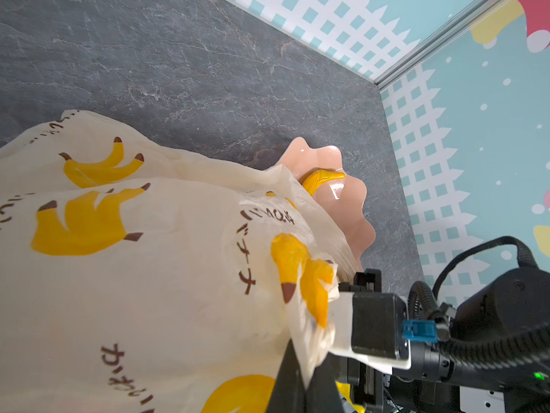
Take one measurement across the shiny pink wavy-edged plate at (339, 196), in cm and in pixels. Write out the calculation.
Physical size ≈ 25.1 cm
Edge pixels: (293, 139), (375, 239)
Apparent size = √((375 − 293)² + (239 − 139)²) = 129 px
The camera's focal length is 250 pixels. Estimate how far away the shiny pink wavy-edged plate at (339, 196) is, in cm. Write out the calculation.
Distance from the camera = focal length × physical size / apparent size = 250 × 25.1 / 129 = 48.6 cm
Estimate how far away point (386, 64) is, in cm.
78.9
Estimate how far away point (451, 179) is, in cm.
69.9
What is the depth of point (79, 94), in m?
0.292
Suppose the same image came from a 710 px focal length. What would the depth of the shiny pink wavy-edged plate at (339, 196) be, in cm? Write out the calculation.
Distance from the camera = focal length × physical size / apparent size = 710 × 25.1 / 129 = 138.1 cm
